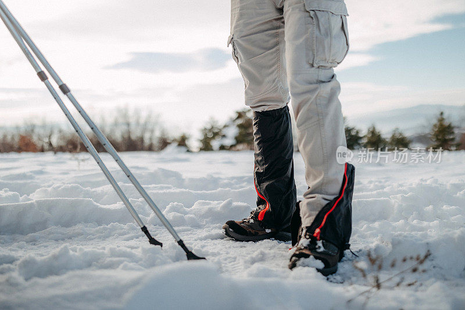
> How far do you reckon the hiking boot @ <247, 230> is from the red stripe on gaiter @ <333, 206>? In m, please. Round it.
0.4 meters.
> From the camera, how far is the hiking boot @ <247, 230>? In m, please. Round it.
1.6 meters.
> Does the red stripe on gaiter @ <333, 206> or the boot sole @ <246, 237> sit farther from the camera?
The boot sole.
